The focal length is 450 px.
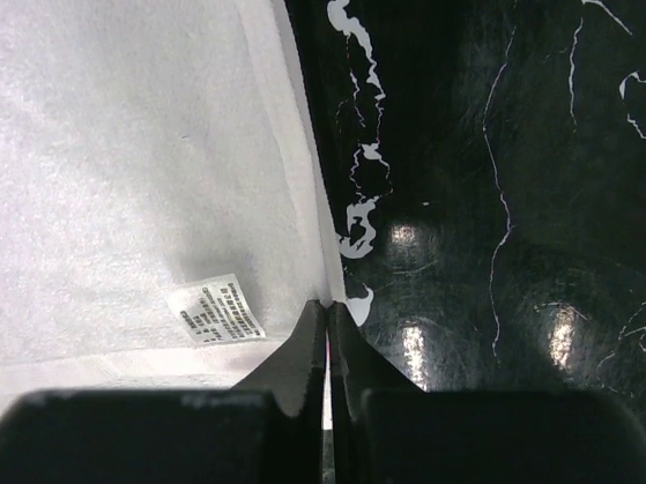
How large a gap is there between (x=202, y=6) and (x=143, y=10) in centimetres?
1.5

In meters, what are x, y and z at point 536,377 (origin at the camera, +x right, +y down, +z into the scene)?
(0.085, 0.054, 0.175)

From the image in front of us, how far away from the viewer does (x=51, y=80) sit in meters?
0.124

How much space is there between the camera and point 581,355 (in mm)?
168

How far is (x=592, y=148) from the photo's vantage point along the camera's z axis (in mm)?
129

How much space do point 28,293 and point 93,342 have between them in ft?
0.092

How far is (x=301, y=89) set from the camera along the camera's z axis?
12.6 centimetres

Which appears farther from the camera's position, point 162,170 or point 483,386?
point 483,386

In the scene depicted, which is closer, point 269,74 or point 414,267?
point 269,74

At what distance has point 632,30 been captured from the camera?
0.114 m

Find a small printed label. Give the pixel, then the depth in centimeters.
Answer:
(216,310), 16.1 centimeters

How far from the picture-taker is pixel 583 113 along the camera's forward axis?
12.4 cm

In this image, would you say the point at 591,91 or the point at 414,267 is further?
the point at 414,267

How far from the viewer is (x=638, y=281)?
150 mm

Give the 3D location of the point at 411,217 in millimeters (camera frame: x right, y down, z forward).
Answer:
(28, -8, 144)

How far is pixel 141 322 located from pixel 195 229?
0.151ft

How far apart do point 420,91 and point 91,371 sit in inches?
6.25

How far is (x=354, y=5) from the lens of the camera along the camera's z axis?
11.5 centimetres
